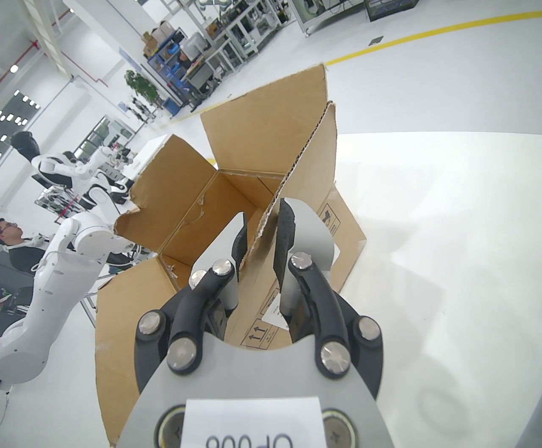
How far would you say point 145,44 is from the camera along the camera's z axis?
424.0 cm

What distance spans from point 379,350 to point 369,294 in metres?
0.273

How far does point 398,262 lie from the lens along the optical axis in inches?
11.54

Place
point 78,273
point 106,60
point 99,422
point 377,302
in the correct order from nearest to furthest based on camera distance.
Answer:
point 377,302 → point 78,273 → point 99,422 → point 106,60

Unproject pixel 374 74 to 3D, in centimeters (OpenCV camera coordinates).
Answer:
(90.4, -116.9, 153.6)

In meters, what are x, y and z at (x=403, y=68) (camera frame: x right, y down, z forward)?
(1.042, -1.110, 1.372)

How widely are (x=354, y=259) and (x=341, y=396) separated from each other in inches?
11.79

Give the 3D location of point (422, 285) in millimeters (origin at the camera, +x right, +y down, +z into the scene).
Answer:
(217, 88, 262)

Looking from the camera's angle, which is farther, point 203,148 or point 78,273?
point 203,148

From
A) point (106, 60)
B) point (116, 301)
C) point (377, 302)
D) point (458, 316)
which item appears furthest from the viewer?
point (106, 60)

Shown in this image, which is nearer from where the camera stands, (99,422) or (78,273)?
(78,273)

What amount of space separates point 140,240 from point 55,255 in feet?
0.626

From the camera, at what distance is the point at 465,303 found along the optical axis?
0.738ft

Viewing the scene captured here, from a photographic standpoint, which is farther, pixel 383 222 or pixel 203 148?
pixel 203 148

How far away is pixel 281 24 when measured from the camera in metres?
4.010

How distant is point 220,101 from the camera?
3817 millimetres

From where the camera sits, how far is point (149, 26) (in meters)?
4.120

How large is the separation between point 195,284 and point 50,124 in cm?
819.0

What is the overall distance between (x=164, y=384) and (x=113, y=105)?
7.898m

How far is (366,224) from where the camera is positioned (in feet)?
1.152

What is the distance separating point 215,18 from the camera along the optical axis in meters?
3.995

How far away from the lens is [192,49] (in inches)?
168.87

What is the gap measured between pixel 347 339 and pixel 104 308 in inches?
15.88
